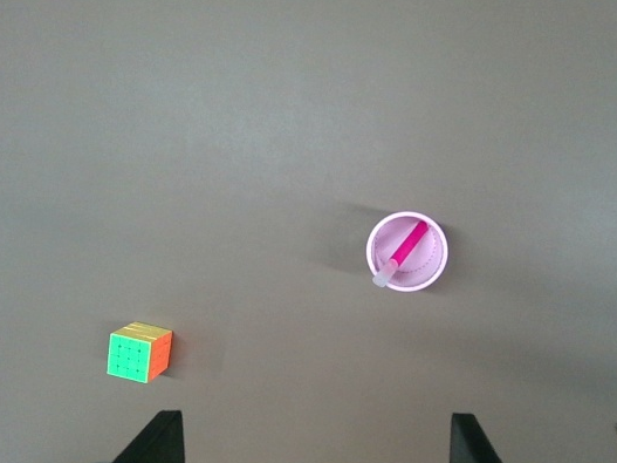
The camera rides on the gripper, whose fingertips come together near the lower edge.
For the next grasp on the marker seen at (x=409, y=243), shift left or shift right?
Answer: right
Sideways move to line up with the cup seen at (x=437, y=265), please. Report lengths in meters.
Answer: 0.12 to the right
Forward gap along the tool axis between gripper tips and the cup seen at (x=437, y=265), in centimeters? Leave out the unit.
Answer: 37
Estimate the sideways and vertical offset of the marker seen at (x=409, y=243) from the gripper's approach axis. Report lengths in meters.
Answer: 0.09 to the right, 0.06 up
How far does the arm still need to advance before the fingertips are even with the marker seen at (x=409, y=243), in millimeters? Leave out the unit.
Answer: 395
